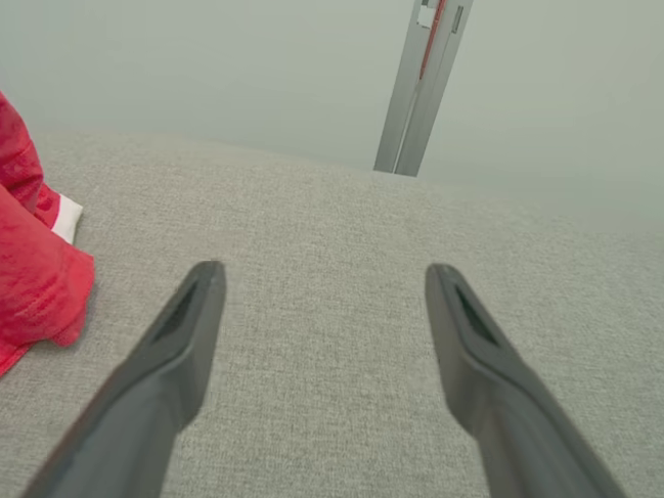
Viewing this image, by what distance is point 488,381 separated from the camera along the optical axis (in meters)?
0.079

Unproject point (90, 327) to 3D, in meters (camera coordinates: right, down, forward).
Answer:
(-0.120, 0.039, 0.242)

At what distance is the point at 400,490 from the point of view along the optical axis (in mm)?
205

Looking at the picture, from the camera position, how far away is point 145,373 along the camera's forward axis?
0.075 meters

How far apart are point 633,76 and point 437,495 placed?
2.456ft

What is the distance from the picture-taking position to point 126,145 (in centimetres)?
43.7

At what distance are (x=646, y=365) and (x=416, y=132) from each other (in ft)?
1.808

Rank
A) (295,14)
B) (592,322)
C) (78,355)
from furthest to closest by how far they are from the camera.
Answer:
(295,14) > (592,322) > (78,355)

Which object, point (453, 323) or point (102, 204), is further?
point (102, 204)

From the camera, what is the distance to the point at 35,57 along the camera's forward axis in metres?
0.711

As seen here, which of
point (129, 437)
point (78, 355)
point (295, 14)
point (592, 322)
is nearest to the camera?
point (129, 437)

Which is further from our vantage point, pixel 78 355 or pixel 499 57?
pixel 499 57

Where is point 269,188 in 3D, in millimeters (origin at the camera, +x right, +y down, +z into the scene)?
(-51, -49, 401)

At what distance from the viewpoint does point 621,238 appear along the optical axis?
0.446 meters

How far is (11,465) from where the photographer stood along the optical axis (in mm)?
182

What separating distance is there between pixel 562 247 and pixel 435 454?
0.245 meters

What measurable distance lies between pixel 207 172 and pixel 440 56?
18.01 inches

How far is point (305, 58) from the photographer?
2.357 feet

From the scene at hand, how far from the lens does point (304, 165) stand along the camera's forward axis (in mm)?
469

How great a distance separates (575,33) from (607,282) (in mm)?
490

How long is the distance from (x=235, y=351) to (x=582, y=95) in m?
0.712

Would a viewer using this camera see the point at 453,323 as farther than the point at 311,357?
No

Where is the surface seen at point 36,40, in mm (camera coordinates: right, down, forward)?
(-429, -304, 697)
